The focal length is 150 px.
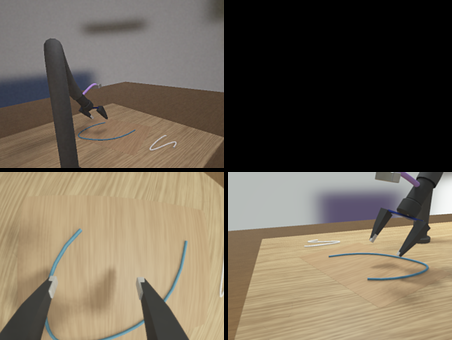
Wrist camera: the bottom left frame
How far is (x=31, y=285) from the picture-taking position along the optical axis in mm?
221

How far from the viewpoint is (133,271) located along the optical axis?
10.18 inches

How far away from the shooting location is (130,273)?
0.257 m

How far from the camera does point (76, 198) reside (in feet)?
0.810

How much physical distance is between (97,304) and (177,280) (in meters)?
0.161

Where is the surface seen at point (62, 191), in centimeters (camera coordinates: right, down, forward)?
(-9.2, -12.2, 24.3)

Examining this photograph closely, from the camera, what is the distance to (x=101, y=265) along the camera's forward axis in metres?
0.248

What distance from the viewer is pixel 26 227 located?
0.226m

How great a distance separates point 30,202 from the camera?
0.752ft

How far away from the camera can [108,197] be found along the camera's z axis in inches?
10.21

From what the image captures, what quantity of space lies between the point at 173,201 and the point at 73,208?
0.213m

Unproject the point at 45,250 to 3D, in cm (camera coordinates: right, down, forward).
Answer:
(-11.5, -0.9, 23.0)

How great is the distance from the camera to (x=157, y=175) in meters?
0.287

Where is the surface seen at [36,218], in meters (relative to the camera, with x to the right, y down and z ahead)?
(-0.135, -0.068, 0.230)

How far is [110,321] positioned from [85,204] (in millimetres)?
217
